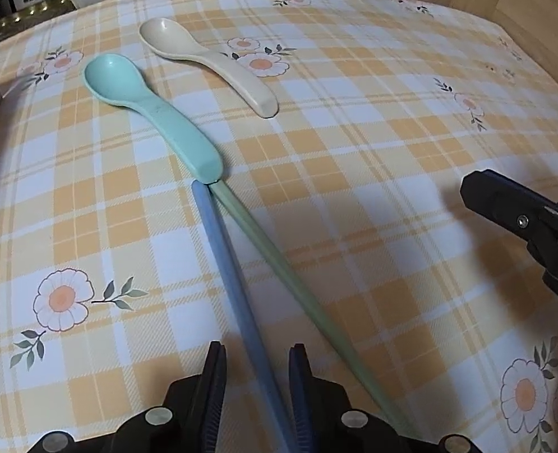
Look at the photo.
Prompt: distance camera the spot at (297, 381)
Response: around 9.8 cm

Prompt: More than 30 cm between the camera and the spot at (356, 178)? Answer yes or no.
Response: no

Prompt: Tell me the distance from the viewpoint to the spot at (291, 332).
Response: around 13.5 cm

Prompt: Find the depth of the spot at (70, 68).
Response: around 23.2 cm

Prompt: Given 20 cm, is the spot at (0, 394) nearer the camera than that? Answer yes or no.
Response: yes

